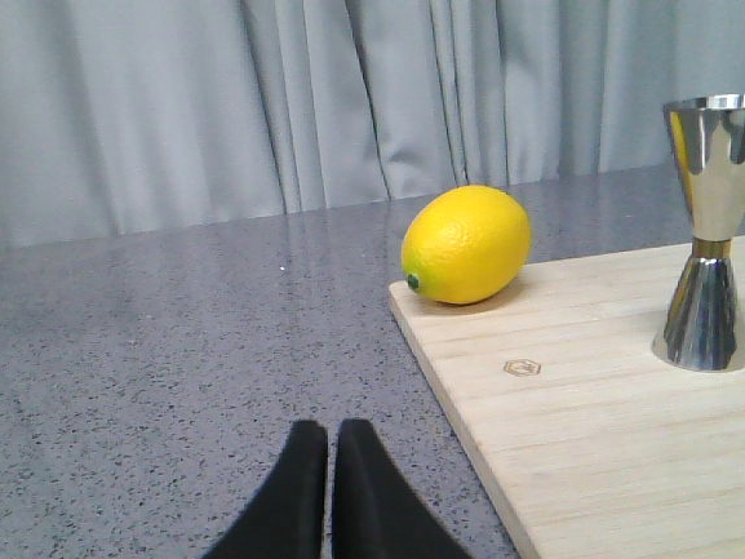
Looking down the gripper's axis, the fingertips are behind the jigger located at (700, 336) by 6.4 in.
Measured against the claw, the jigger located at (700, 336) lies right.
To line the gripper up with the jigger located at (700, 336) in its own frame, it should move 6.6 in to the right and 2.0 in down.
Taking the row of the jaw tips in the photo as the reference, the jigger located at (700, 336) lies above it.
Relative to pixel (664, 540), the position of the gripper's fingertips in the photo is higher.
